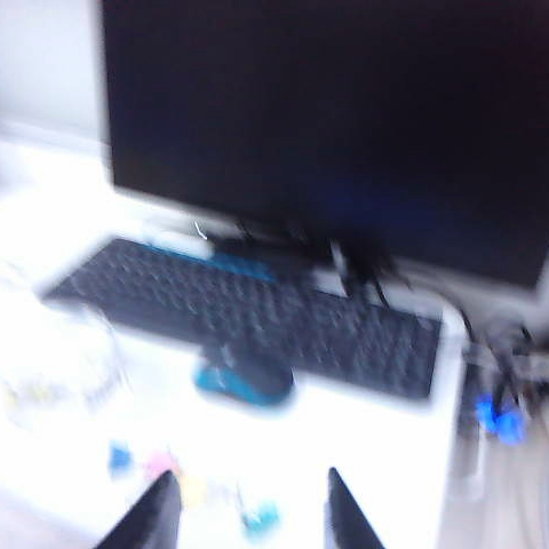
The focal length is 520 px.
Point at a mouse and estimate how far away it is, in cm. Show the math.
Position in the image: (236, 372)
Edges: (205, 362), (292, 387)
Size in pixels = sqrt((292 - 205)^2 + (387 - 362)^2) = 91 px
Physical size ≈ 8.4 cm
Distance from the camera = focal length * physical size / size in pixels = 520 * 8.4 / 91 = 48.0 cm
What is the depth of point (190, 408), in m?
0.474
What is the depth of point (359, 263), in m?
0.684
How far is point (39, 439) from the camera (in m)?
0.430
